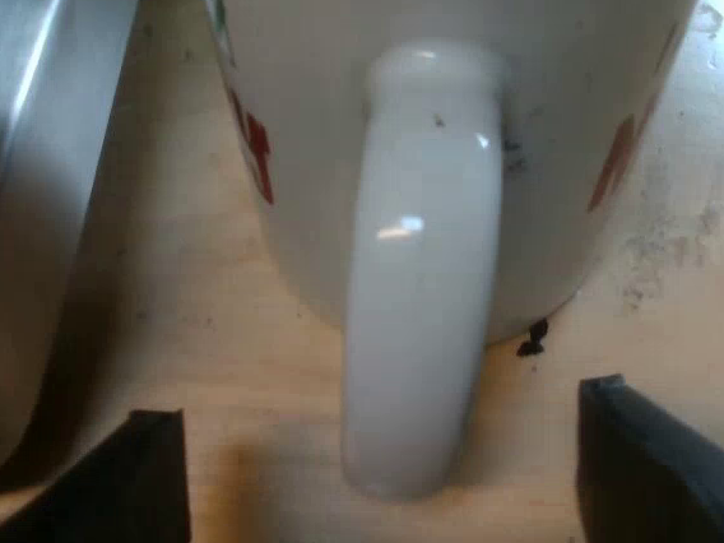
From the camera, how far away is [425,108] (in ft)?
0.306

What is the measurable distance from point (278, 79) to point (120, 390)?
0.274 feet

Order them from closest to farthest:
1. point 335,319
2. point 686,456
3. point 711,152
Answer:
1. point 686,456
2. point 335,319
3. point 711,152

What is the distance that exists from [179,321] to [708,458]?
0.118m

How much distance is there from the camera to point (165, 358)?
0.169m

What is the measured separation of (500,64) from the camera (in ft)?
0.318

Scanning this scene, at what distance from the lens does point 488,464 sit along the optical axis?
0.156 meters

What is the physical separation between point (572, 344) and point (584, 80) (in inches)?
3.18

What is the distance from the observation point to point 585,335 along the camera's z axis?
17.2 cm

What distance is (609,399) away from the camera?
110 millimetres

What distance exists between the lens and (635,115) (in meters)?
0.119

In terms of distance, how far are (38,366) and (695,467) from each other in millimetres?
110

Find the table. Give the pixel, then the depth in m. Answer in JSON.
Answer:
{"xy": [666, 288], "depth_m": 0.179}

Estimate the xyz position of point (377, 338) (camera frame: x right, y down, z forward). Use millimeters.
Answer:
(2, 8, 90)

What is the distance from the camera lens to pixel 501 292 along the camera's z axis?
0.148m

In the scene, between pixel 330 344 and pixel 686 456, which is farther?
pixel 330 344

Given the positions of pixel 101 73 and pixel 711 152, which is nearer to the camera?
pixel 101 73

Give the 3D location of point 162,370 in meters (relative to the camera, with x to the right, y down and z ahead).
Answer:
(-0.043, 0.021, 0.168)
